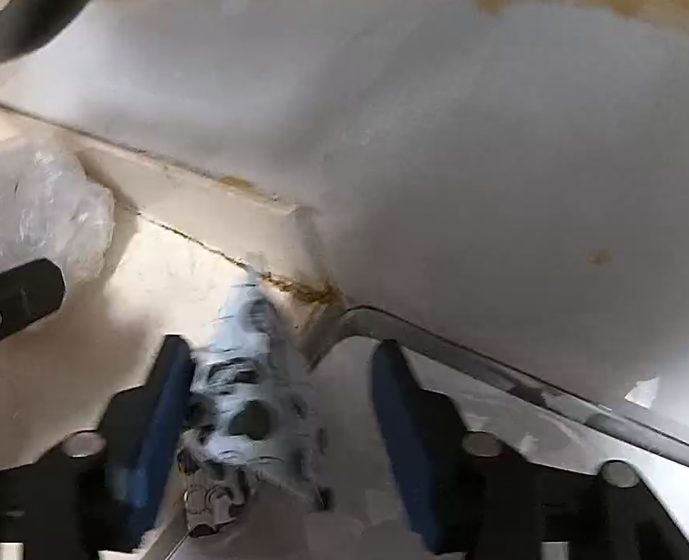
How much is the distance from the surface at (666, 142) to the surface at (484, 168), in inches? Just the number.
1.5

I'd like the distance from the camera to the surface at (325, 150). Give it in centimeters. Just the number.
11.6

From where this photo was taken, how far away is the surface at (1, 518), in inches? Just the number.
2.4

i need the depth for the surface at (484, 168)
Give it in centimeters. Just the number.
9.5

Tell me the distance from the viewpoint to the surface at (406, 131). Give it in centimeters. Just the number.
9.8

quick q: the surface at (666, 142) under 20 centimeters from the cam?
yes

